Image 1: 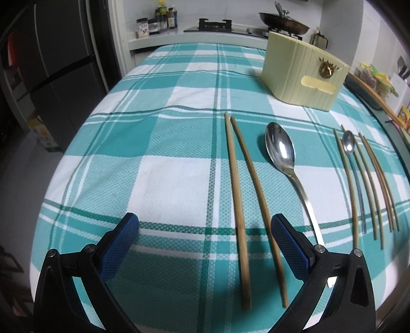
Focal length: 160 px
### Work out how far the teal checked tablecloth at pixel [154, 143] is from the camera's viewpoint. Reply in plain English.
Depth: 0.184 m.

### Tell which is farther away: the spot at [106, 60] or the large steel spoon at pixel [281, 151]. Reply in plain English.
I think the spot at [106, 60].

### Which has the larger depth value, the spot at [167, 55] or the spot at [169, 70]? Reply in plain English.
The spot at [167, 55] is the farther one.

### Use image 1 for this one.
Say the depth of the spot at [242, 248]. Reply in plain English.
0.117 m from the camera.

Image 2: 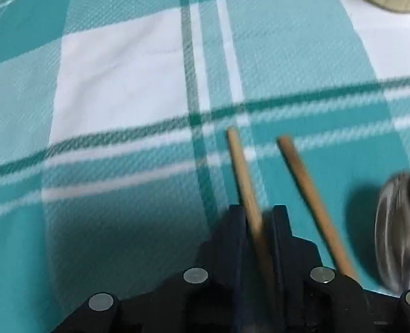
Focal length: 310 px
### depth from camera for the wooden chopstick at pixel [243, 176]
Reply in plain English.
It's 0.131 m away.

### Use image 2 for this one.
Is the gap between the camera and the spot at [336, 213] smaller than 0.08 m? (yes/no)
no

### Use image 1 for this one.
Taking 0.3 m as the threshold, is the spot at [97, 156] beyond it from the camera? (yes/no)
no

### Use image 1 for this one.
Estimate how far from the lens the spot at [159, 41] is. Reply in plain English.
It's about 0.499 m away.

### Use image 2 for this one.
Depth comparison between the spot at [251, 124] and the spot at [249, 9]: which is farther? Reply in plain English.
The spot at [249, 9], by depth.

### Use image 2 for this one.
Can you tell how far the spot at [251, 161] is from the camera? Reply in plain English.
The depth is 0.133 m.

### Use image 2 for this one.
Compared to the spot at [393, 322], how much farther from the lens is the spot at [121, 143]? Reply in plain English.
It's 0.080 m farther away.

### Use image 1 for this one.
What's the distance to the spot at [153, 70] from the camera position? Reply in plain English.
Maybe 0.335 m.

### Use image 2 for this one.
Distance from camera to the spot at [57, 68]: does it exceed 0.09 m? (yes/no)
yes

